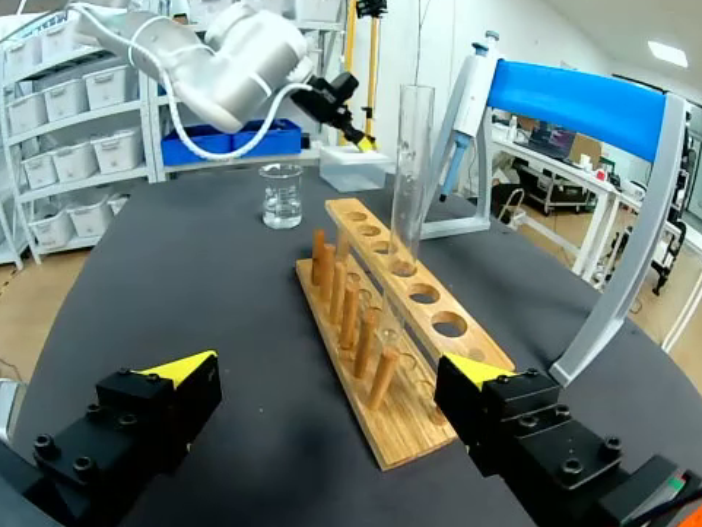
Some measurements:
Question: Give me the range from the camera to the point at (187,149). Use metres. Just the number.
Answer: 1.49

Question: Give me the range from the camera to the point at (523,21). Use metres. Just the number.
Answer: 2.24

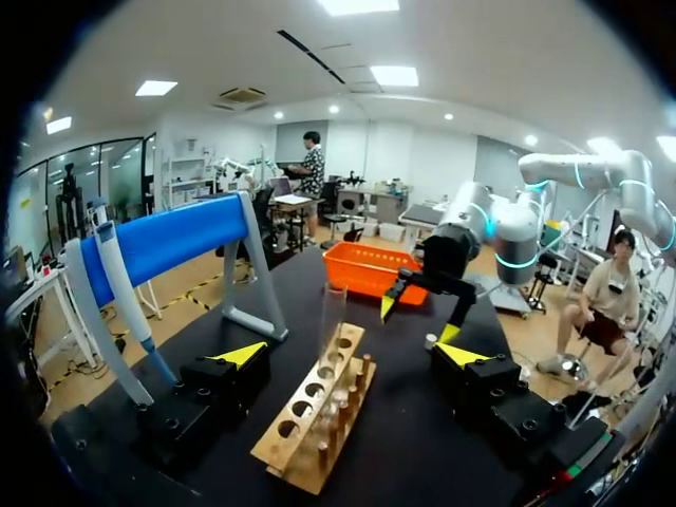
Question: Give me the range from the camera to the point at (192,218). Use metres. Just the number.
Answer: 0.23

Question: Give me the range from the camera to the point at (339,233). Use metres. Just the number.
Answer: 3.90

